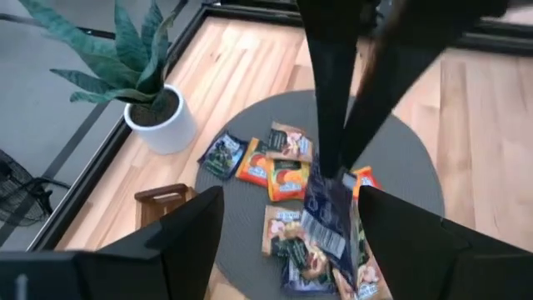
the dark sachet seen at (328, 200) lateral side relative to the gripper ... Right
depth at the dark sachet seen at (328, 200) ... 12.0 centimeters
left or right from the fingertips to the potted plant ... Left
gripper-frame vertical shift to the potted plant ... Up 4.6 centimeters
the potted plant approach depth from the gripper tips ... 26.8 centimeters
